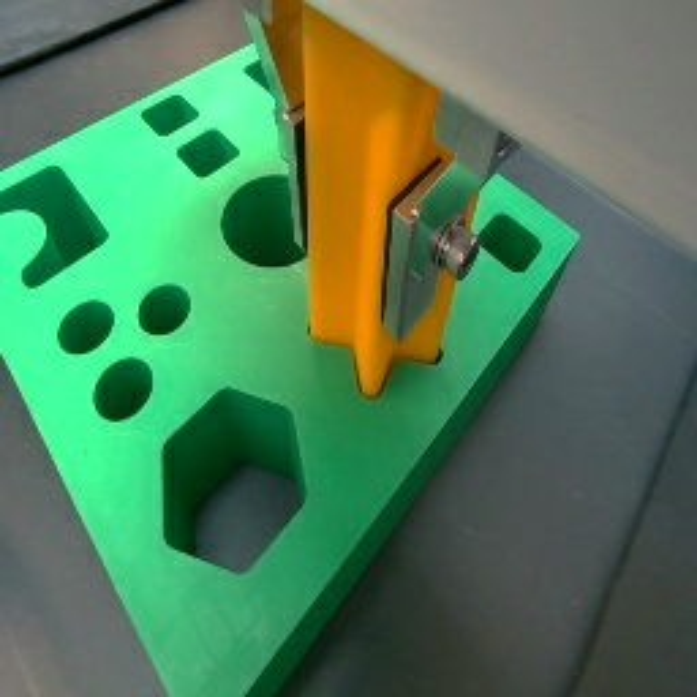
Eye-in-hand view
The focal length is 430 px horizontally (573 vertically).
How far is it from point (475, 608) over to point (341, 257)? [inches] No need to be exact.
That's roughly 5 in.
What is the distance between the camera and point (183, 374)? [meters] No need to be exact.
Looks like 0.17 m.
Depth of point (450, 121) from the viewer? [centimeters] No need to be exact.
10 cm.
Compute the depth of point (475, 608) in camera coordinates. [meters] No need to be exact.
That's 0.18 m.
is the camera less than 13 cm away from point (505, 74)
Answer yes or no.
yes
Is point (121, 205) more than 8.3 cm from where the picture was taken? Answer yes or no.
yes
